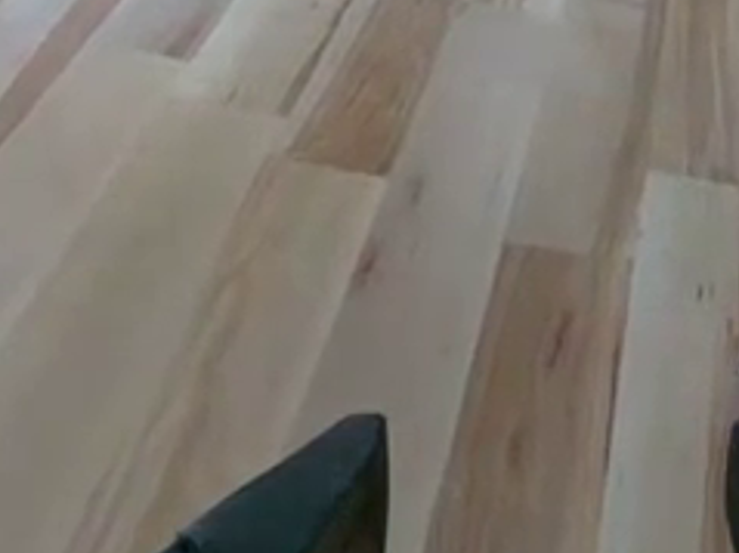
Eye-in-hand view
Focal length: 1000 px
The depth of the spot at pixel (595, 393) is 29.3 cm.
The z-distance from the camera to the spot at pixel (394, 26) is 42.2 cm.
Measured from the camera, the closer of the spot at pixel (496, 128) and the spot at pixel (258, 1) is the spot at pixel (496, 128).
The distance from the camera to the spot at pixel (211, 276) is 32.7 cm.
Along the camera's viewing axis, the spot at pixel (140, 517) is 27.0 cm out.
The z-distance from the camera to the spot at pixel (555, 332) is 31.0 cm.
